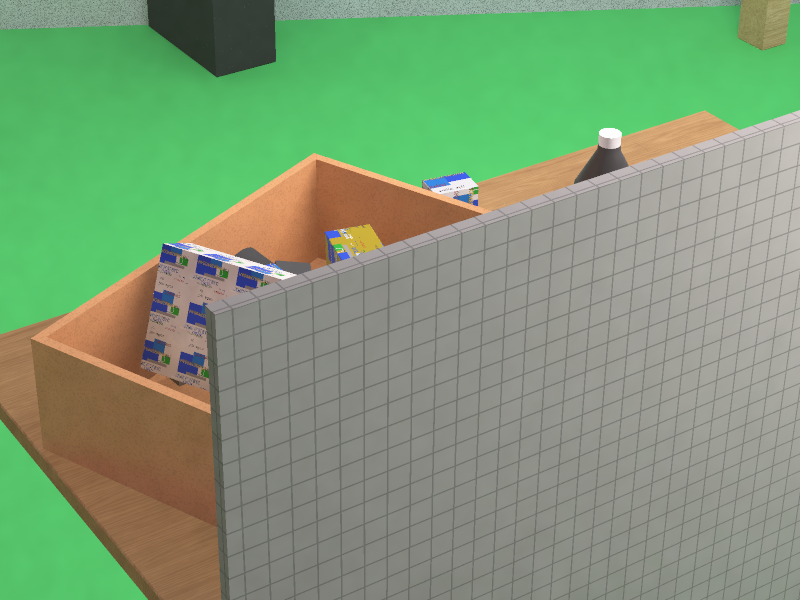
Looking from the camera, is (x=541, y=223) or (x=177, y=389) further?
(x=177, y=389)

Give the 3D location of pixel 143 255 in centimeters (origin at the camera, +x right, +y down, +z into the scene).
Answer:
(-63.2, -11.0, 465.1)

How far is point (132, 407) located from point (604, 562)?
0.61 m

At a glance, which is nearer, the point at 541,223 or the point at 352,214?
the point at 541,223

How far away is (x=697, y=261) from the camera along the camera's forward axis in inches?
84.73

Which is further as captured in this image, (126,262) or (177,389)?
(126,262)

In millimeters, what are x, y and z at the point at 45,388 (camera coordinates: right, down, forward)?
(-446, 111, 2375)

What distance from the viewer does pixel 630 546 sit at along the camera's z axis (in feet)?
7.65

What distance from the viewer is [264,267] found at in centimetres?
244.8

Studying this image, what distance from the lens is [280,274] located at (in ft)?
7.93

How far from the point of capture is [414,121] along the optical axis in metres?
5.28

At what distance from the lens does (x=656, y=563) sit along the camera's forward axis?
7.803 ft

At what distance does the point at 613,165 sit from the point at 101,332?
0.71 m

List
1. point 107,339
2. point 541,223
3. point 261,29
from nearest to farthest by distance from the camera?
point 541,223 < point 107,339 < point 261,29

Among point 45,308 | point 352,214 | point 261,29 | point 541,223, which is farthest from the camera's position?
point 261,29

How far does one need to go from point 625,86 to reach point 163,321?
3218 mm

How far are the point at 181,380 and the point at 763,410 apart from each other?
748 mm

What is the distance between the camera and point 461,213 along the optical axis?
2.64m

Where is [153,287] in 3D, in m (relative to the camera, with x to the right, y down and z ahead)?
(-0.327, -0.017, 2.510)

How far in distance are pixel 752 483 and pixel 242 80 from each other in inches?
130.99

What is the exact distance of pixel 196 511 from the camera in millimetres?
2313

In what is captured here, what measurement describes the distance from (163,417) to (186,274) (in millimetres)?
259

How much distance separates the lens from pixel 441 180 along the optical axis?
9.710 feet
